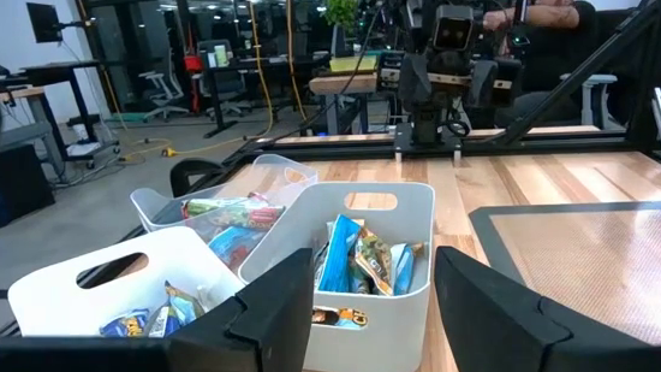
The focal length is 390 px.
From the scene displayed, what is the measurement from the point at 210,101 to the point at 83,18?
57.69 inches

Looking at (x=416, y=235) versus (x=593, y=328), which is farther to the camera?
(x=416, y=235)

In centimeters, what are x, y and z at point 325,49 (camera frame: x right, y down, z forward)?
(-4.8, -129.3, 375.8)

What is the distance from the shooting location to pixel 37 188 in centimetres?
298.6

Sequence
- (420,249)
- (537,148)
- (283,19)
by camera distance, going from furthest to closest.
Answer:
(283,19) > (537,148) > (420,249)

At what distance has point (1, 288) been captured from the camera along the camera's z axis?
2.006 m

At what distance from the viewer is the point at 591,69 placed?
0.613m

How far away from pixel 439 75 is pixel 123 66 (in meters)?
4.669

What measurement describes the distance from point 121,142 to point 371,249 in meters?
4.577

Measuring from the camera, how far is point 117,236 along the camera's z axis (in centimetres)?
242.9

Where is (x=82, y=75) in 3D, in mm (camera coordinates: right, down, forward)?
(-2622, -1167, 4201)

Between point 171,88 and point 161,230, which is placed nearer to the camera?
point 161,230

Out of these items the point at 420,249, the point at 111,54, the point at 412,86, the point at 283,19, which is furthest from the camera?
the point at 111,54

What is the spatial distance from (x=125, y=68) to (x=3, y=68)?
1171mm

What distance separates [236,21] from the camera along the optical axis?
3940mm

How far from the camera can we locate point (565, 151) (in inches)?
26.61

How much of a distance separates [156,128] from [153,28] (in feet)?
3.616

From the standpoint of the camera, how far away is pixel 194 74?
13.377 ft

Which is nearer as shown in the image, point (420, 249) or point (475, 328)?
point (475, 328)

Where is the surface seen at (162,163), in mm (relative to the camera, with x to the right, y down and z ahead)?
(-1587, -214, 3739)

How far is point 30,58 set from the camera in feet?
12.428

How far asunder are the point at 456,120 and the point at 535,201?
0.808 feet

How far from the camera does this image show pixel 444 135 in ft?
2.450
